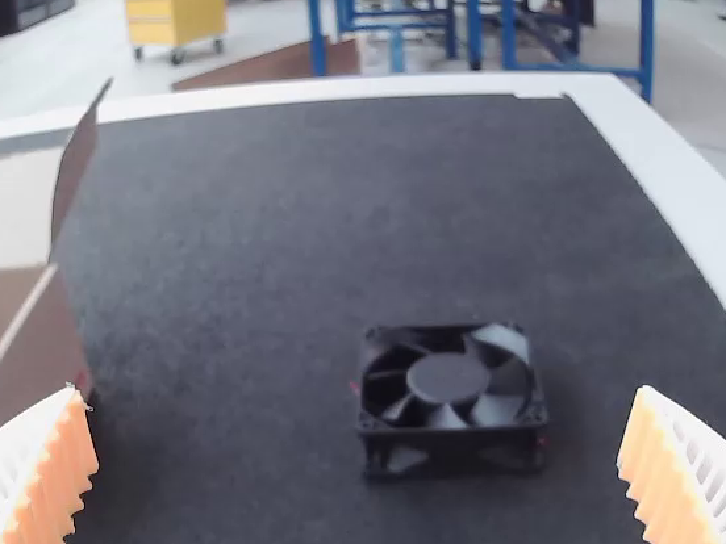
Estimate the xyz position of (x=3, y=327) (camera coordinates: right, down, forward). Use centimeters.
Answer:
(-22.5, 3.3, 40.3)

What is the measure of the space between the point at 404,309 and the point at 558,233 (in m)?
0.165

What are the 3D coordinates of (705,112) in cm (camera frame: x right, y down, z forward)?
(178.8, -85.0, 328.5)

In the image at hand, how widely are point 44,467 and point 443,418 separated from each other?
0.858ft

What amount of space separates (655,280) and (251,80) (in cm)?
249.8

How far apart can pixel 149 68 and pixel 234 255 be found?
3768 mm

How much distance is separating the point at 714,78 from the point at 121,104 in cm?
398.0

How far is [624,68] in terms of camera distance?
9.820 feet

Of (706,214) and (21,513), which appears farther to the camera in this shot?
(706,214)

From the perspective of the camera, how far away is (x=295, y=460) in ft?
1.201

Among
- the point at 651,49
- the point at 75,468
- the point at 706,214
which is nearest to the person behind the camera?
the point at 75,468

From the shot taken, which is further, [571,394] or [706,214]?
[706,214]

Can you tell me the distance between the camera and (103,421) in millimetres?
398

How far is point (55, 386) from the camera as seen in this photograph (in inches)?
14.48

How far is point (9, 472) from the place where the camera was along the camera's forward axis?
0.098 metres

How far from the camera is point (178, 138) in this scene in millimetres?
854

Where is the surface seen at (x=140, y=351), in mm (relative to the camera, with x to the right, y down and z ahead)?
(-147, 52, 460)

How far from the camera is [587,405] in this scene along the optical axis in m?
0.382

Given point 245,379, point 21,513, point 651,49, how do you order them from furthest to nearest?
point 651,49, point 245,379, point 21,513

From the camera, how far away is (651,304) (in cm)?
46.9

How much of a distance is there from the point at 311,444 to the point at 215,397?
0.074 meters

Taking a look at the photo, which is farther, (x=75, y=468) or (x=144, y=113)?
(x=144, y=113)

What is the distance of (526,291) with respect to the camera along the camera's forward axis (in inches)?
19.48
